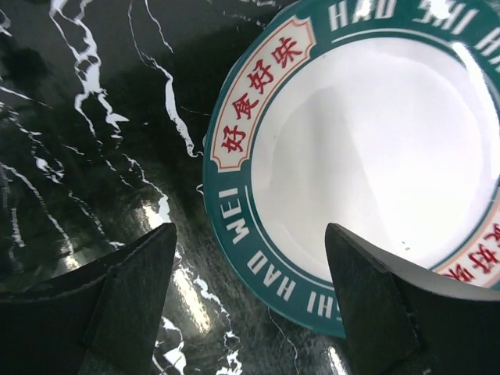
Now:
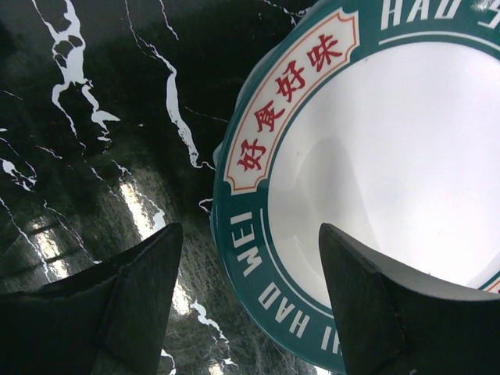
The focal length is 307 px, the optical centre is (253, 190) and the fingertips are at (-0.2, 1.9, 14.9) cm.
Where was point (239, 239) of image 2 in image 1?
[227, 211]
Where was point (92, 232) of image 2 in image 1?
[109, 217]
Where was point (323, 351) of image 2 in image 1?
[309, 313]
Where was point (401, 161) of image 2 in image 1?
[366, 141]
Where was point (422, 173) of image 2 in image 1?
[386, 150]
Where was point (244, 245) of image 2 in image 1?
[232, 217]
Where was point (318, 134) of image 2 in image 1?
[290, 121]
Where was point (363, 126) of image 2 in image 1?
[329, 112]
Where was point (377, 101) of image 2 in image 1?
[338, 90]
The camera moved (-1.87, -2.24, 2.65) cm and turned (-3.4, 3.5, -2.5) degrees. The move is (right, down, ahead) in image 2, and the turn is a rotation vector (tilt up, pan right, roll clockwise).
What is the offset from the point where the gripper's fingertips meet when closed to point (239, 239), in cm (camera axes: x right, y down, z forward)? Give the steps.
In image 1: (227, 211)
Lens distortion: small
Corrected for the turn = (227, 211) rotated by (3.4, -3.5, 2.5) degrees = (208, 191)
Shift in y = 191 − 239 = -48 px
Pixels from centre = 191 − 190 = 1 px
Depth = (focal length × move down − pixels from centre × move ahead) / shift = (307 × (-2.24) − 1 × 2.65) / (-48) = (-687.68 − 2.65) / (-48) = -690.33 / (-48) = 14.4 cm
Right of the camera = (x − centre x) × depth / focal length = (239 − 253) × 14.4 / 307 = -0.7 cm
Down from the camera = (y − centre y) × depth / focal length = (239 − 190) × 14.4 / 307 = 2.3 cm
Offset = (right, down, depth) − fingertips = (-0.7, 2.3, 14.4) − (-0.2, 1.9, 14.9) = (-0.5, 0.4, -0.5) cm
Between the fingers? yes
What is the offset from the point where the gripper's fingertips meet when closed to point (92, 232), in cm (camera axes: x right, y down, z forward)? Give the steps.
In image 1: (109, 217)
Lens distortion: small
Corrected for the turn = (109, 217) rotated by (3.4, -3.5, 2.5) degrees = (85, 192)
Shift in y = 192 − 232 = -40 px
Pixels from centre = 192 − 190 = 2 px
Depth = (focal length × move down − pixels from centre × move ahead) / shift = (307 × (-2.24) − 2 × 2.65) / (-40) = (-687.68 − 5.3) / (-40) = -692.98 / (-40) = 17.3 cm
Right of the camera = (x − centre x) × depth / focal length = (92 − 253) × 17.3 / 307 = -9.1 cm
Down from the camera = (y − centre y) × depth / focal length = (232 − 190) × 17.3 / 307 = 2.4 cm
Offset = (right, down, depth) − fingertips = (-9.1, 2.4, 17.3) − (-0.2, 1.9, 14.9) = (-8.9, 0.5, 2.4) cm
Between the fingers? no
